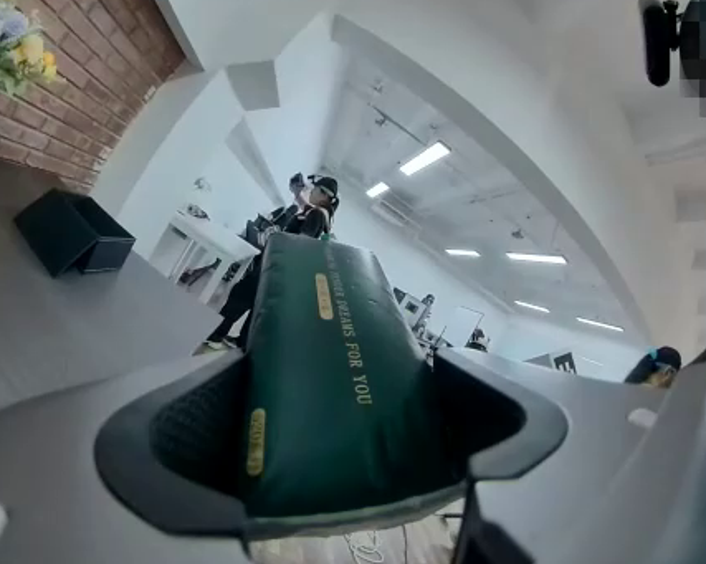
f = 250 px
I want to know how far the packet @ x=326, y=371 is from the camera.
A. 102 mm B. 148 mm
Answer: A.
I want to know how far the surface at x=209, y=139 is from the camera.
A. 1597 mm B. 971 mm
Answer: B.
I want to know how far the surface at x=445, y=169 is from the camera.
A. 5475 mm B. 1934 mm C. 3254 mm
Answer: C.
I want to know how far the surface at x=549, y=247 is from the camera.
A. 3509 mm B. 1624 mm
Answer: A.
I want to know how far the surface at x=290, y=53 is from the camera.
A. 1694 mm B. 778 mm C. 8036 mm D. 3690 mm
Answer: B.
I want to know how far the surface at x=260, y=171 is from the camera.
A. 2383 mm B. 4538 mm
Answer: A.
